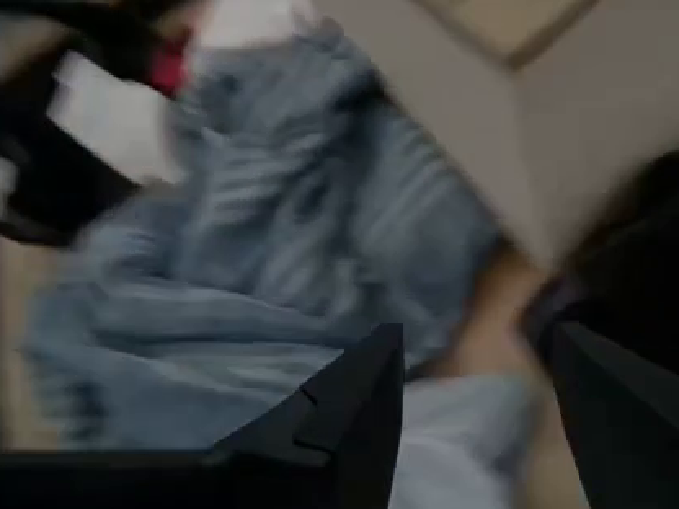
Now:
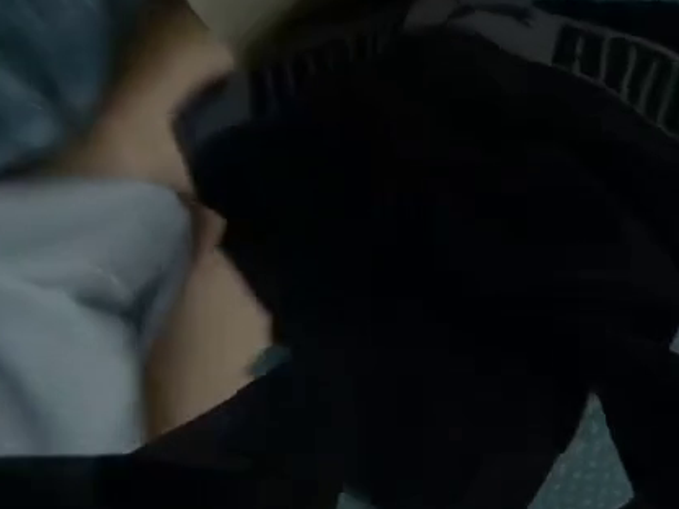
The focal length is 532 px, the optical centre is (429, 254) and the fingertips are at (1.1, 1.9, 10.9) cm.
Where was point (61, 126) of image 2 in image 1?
[444, 335]
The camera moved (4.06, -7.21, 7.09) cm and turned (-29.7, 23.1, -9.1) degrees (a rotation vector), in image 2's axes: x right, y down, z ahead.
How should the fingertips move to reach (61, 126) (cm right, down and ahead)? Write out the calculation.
Same point in image 1: (444, 335)
Lens distortion: small
Without the rotation = (444, 335) rotated by (29.7, -23.1, 9.1) degrees = (218, 23)
Parallax in x = 218 − 61 = 157 px
Pixels from centre = 218 − 429 = -211 px
Depth = (focal length × move right − pixels from centre × move ahead) / parallax = (532 × 4.06 − (-211) × 7.09) / 157 = (2159.92 − (-1495.99)) / 157 = 3655.91 / 157 = 23.3 cm
Right of the camera ≈ -16.3 cm
Down from the camera ≈ -5.7 cm
Offset = (right, down, depth) − fingertips = (-16.3, -5.7, 23.3) − (1.1, 1.9, 10.9) = (-17.4, -7.6, 12.4) cm
Between the fingers? no
